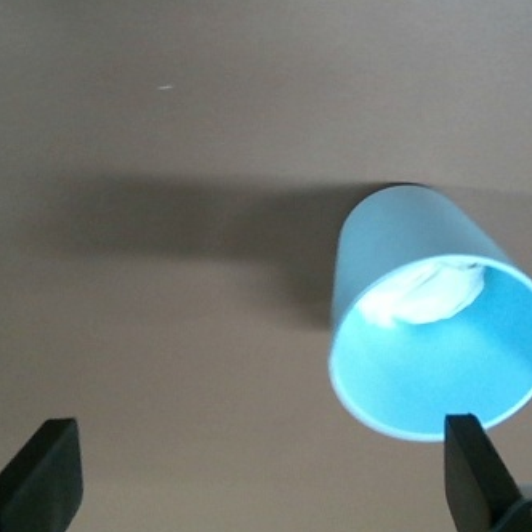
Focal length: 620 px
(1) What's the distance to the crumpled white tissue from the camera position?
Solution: 260 millimeters
